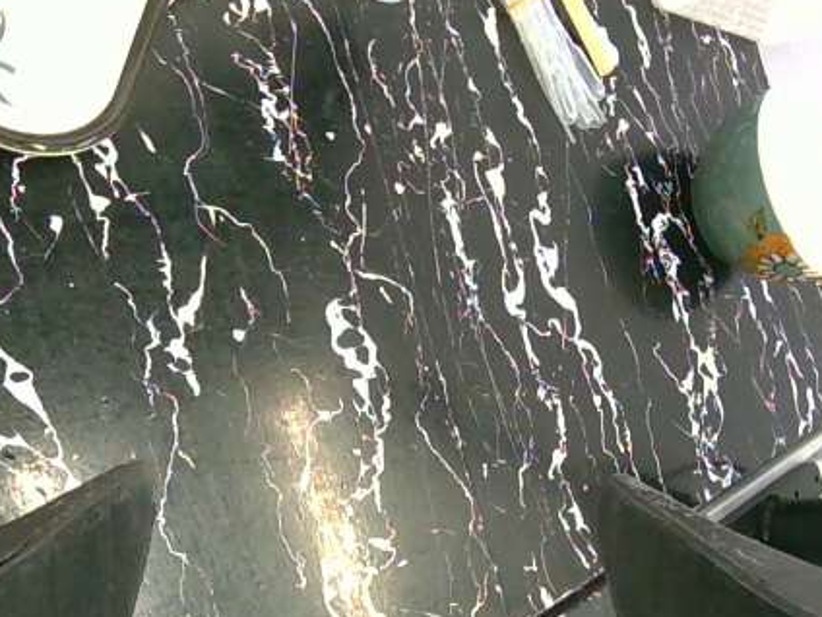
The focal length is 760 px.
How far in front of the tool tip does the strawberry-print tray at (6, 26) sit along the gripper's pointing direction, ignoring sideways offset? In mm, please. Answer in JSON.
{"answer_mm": 227}
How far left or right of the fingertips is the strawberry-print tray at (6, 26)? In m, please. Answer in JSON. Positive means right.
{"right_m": -0.154}
